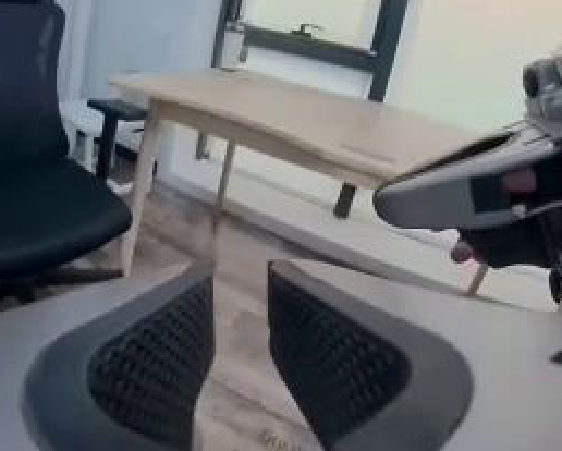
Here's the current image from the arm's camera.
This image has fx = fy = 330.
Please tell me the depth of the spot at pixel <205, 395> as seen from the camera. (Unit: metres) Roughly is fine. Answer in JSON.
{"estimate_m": 0.92}
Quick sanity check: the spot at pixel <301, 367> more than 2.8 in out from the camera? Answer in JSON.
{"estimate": true}
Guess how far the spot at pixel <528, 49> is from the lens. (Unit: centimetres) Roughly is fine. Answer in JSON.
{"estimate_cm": 117}
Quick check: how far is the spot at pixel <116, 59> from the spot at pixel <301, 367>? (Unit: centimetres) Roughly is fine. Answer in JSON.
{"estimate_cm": 183}
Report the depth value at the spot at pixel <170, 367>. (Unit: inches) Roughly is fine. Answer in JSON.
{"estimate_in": 4}
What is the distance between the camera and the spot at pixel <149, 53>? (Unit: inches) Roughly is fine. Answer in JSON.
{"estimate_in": 53}
